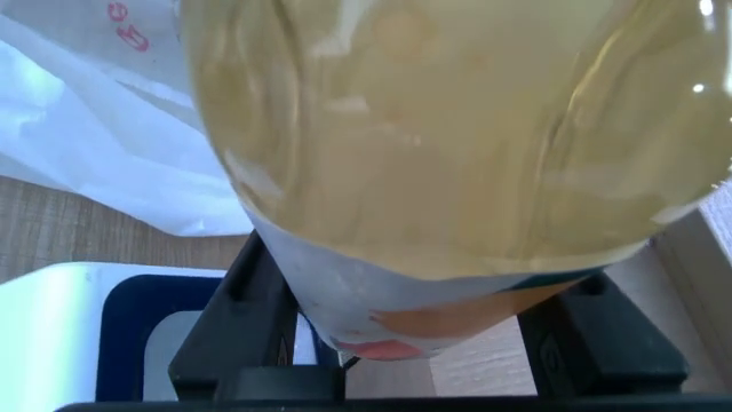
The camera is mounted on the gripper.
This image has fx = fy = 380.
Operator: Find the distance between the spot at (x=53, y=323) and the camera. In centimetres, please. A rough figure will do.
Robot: roughly 9 centimetres
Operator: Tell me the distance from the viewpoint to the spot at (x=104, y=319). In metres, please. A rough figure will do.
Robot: roughly 0.10 metres
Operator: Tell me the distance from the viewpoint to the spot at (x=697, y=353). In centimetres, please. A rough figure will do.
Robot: roughly 20 centimetres
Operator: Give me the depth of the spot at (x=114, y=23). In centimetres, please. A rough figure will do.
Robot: roughly 20 centimetres
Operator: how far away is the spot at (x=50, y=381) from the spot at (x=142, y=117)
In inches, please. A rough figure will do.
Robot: roughly 6 inches
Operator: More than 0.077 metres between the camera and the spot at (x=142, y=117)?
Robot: yes
